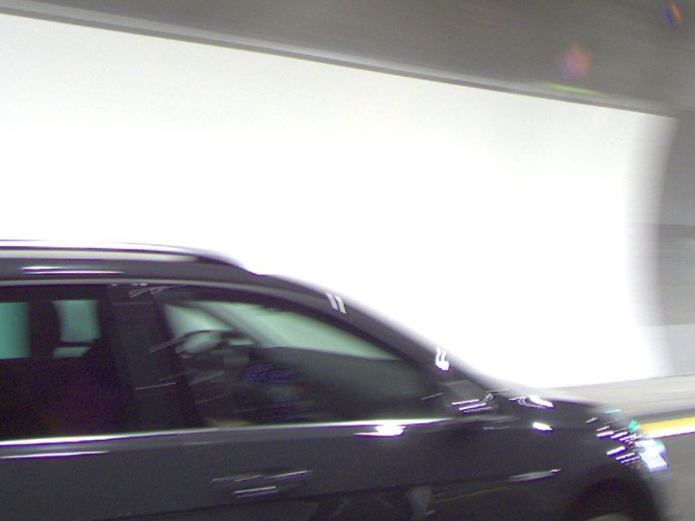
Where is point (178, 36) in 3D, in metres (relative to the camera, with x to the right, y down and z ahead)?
(-1.36, -1.73, 6.46)

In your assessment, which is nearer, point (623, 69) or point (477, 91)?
point (477, 91)

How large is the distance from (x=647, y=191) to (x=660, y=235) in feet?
1.95

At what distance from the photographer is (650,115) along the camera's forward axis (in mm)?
9915

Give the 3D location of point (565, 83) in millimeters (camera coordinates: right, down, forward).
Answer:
(2318, -1825, 9030)

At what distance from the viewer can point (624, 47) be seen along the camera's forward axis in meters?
9.28

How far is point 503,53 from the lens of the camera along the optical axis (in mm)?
8403

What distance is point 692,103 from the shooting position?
403 inches

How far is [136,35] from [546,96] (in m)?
4.60

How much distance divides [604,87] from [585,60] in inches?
17.6

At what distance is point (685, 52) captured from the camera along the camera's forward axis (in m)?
9.75

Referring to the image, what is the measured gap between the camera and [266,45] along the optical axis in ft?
22.6

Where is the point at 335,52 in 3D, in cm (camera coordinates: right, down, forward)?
(-12, -180, 736)

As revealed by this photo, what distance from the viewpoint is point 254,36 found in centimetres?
686

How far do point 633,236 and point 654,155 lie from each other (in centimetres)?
97

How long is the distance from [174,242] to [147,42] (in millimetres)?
1566

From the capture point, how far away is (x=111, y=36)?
613 cm

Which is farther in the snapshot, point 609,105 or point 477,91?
point 609,105

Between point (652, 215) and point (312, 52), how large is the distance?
532 centimetres

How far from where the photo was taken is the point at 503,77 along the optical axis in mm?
8495
